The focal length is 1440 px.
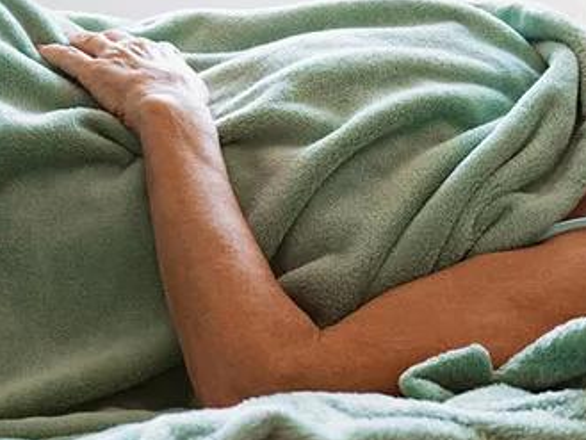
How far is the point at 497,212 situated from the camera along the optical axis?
1.23m

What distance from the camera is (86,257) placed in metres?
1.25

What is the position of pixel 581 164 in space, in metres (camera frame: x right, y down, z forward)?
(0.26, -0.05, 1.27)

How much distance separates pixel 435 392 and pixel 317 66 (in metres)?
0.39

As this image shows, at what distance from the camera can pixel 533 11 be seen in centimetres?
142

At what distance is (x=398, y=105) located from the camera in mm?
1283

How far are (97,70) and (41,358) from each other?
11.4 inches

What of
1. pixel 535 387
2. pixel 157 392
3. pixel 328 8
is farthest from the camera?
pixel 328 8

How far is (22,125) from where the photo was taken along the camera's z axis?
49.2 inches

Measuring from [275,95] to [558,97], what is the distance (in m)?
0.26

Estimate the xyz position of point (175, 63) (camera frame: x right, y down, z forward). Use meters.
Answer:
(-0.11, -0.15, 1.40)

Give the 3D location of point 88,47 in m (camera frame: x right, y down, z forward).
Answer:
(-0.19, -0.16, 1.39)

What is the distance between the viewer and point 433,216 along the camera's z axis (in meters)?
1.22

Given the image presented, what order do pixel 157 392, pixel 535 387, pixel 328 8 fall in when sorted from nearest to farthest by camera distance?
pixel 535 387 → pixel 157 392 → pixel 328 8

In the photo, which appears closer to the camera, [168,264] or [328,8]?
[168,264]

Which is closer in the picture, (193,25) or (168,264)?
(168,264)

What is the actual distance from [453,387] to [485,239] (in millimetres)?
166

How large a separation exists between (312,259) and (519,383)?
0.82ft

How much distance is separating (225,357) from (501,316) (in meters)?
0.23

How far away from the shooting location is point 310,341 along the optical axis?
1.14m

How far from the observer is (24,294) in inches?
48.2

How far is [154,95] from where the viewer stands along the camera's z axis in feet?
4.26

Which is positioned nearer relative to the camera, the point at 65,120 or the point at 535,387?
the point at 535,387
